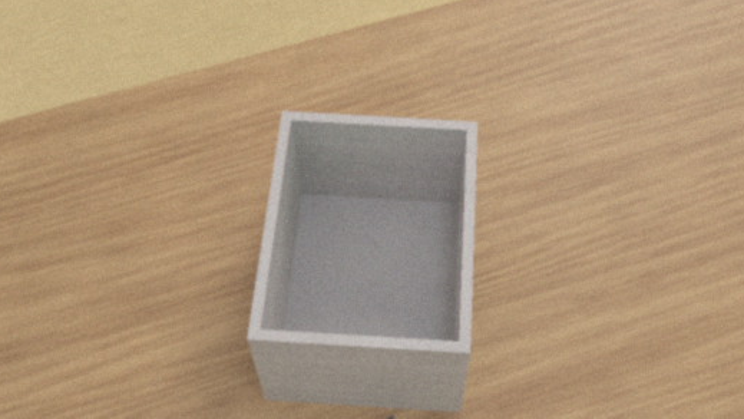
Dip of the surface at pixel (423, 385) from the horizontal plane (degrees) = 90
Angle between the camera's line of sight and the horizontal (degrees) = 60
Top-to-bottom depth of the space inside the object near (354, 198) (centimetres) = 10.6
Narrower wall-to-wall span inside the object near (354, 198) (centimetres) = 12.9
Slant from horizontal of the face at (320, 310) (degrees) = 0
